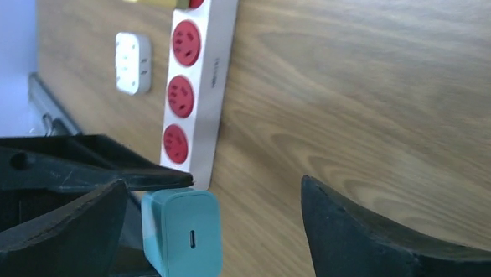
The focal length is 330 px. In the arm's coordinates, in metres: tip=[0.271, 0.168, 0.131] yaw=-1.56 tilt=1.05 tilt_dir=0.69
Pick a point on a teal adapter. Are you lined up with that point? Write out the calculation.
Teal adapter: at (183, 248)
Where the gripper would land if lowered straight down: (333, 154)
Error right in the image: about -0.004 m
Error up in the image: about -0.027 m
Image right, in the arm's axes = (cos(yaw), sin(yaw)) = (cos(-1.56), sin(-1.56)) = (0.011, -1.000)
Image up, in the arm's axes = (-sin(yaw), cos(yaw)) = (1.000, 0.011)
Move = error right * image right + error up * image up = -0.004 * (0.011, -1.000) + (-0.027) * (1.000, 0.011) = (-0.027, 0.004) m
Target = tip + move = (0.271, 0.168) + (-0.027, 0.004) = (0.244, 0.172) m
Distance to move = sqrt((-0.027)^2 + 0.004^2) = 0.027 m
Lined up (within 0.02 m)? 0.027 >= 0.02, so no
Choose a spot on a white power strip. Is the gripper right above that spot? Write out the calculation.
White power strip: at (190, 124)
Where the gripper would land if lowered straight down: (333, 154)
Error right in the image: about -0.117 m
Error up in the image: about 0.015 m
Image right, in the arm's axes = (cos(yaw), sin(yaw)) = (cos(-1.56), sin(-1.56)) = (0.011, -1.000)
Image up, in the arm's axes = (-sin(yaw), cos(yaw)) = (1.000, 0.011)
Move = error right * image right + error up * image up = -0.117 * (0.011, -1.000) + 0.015 * (1.000, 0.011) = (0.014, 0.117) m
Target = tip + move = (0.271, 0.168) + (0.014, 0.117) = (0.285, 0.285) m
Distance to move = sqrt(0.014^2 + 0.117^2) = 0.118 m
Lined up (within 0.02 m)? 0.118 >= 0.02, so no
